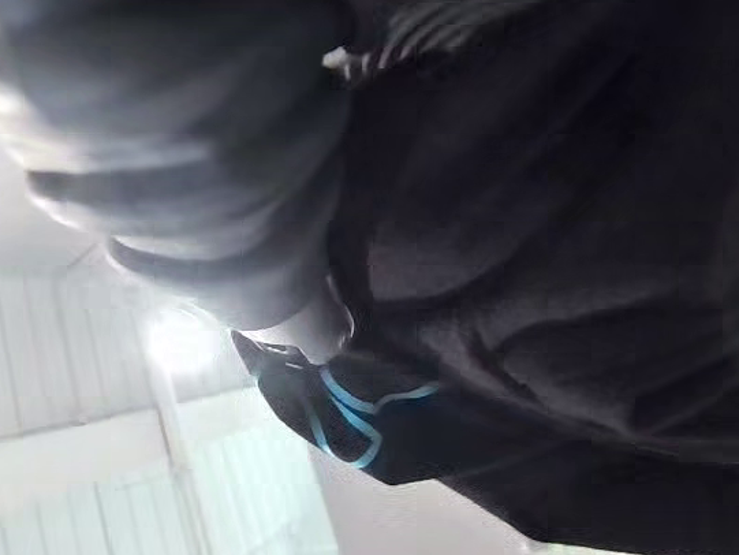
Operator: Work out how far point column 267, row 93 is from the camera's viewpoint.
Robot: Roughly 72 mm.
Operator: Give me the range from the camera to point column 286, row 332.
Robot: About 70 mm.
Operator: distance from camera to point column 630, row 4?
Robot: Around 100 mm.
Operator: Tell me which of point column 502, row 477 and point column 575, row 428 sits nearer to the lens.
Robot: It looks like point column 575, row 428 is nearer.
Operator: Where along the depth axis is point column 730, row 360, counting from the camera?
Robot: 108 mm or so.
